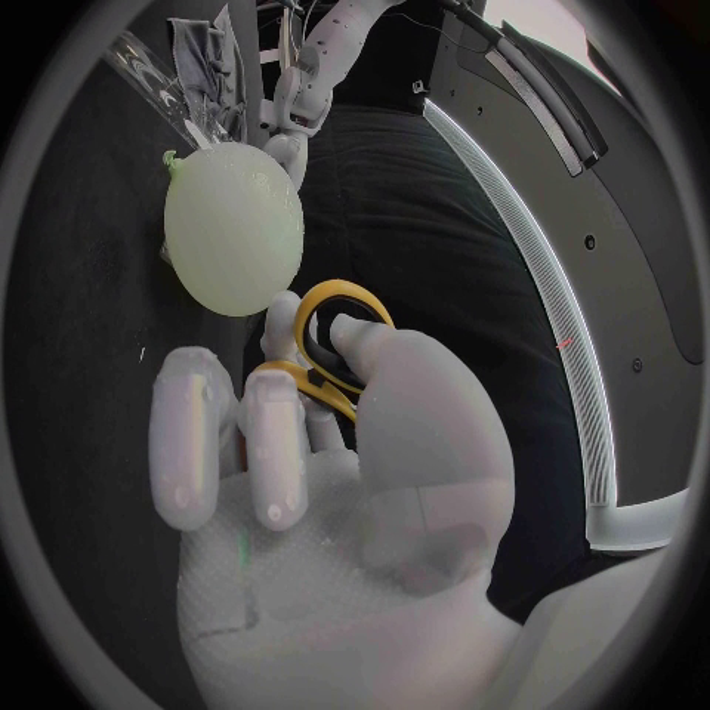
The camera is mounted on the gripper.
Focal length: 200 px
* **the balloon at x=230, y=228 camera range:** 5.7 inches
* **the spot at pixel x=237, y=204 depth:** 5.5 inches
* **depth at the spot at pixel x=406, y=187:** 44.4 inches
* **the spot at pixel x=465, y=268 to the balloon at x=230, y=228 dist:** 45.7 inches
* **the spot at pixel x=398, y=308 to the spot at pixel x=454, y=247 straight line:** 22.0 inches
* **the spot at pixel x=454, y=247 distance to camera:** 39.8 inches
